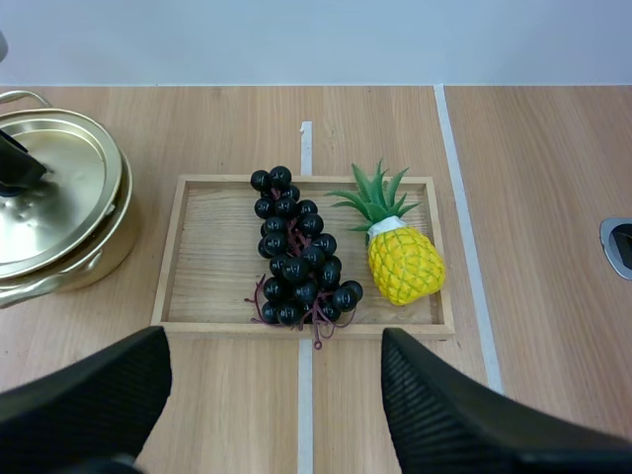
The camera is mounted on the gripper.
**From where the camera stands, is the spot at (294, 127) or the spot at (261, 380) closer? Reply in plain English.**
Depth-wise, of the spot at (294, 127) and the spot at (261, 380), the nearer is the spot at (261, 380).

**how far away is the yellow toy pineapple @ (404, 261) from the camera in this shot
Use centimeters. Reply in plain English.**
The yellow toy pineapple @ (404, 261) is at a depth of 31 cm.

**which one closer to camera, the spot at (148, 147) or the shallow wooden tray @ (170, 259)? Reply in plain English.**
Of the two, the spot at (148, 147) and the shallow wooden tray @ (170, 259), the one nearest the camera is the shallow wooden tray @ (170, 259).

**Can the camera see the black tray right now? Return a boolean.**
false

